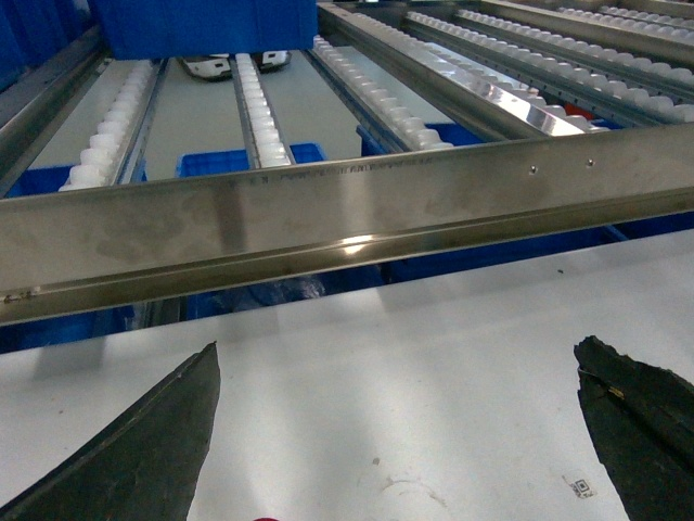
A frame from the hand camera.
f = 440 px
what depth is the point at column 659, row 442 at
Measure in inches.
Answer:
3.0 inches
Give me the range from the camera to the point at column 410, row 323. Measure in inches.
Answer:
16.8 inches
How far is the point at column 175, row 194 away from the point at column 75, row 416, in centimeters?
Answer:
20.6 centimeters
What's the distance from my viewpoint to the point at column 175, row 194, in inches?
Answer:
11.0 inches
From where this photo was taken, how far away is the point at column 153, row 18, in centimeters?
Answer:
64.7 centimeters
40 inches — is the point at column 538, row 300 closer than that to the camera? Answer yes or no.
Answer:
yes
